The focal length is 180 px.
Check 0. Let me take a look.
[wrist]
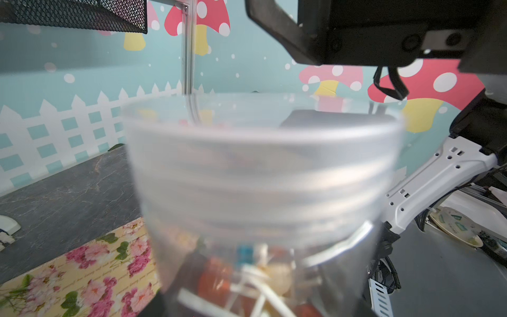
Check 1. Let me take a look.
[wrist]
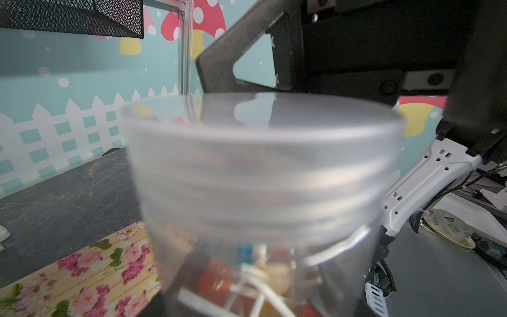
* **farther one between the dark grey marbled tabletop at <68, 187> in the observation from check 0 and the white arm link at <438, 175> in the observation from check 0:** the dark grey marbled tabletop
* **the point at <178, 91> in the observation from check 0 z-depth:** 78.7 cm
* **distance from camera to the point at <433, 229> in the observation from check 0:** 61.6 cm
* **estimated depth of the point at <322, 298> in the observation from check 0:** 8.0 cm
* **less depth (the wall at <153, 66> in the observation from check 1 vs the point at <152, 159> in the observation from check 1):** the point at <152, 159> in the observation from check 1
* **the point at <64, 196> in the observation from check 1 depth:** 41.3 cm
